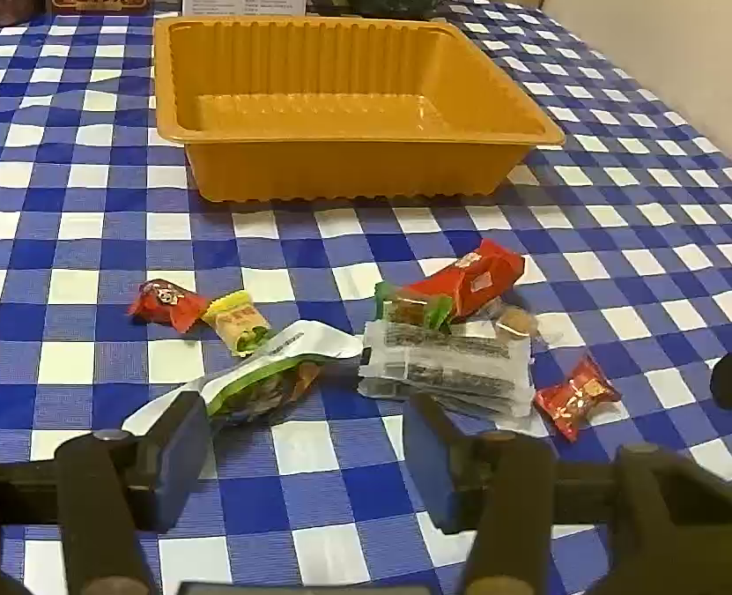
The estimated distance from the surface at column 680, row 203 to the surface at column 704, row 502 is 53.0 cm.
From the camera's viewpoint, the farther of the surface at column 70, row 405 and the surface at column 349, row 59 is the surface at column 349, row 59.
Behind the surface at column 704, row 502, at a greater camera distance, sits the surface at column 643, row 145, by 53.7 cm.
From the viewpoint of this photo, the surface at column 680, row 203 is 54.2 cm away.
